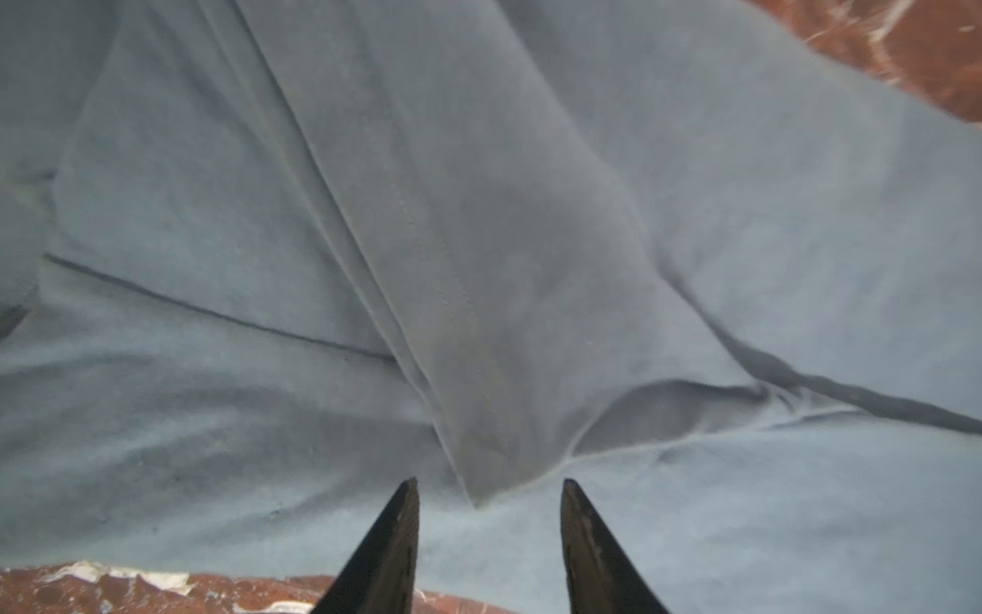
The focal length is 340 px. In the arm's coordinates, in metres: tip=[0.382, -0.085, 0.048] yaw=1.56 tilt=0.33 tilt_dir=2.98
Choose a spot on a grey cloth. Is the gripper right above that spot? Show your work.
Grey cloth: at (475, 246)
Spot straight below the gripper: (482, 450)
Offset right in the picture ≈ -0.002 m
Offset up in the picture ≈ 0.065 m
Picture right, in the arm's axes = (cos(yaw), sin(yaw)) = (cos(1.56), sin(1.56)) = (0.011, 1.000)
Picture up, in the arm's axes = (-sin(yaw), cos(yaw)) = (-1.000, 0.011)
Move = offset right × picture right + offset up × picture up = -0.002 × (0.011, 1.000) + 0.065 × (-1.000, 0.011) = (-0.065, -0.001) m
New position = tip + move = (0.382, -0.085) + (-0.065, -0.001) = (0.317, -0.086) m
Distance to move = √((-0.065)² + (-0.001)²) = 0.065 m
Lined up (within 0.02 m)? 0.065 ≥ 0.02, so no
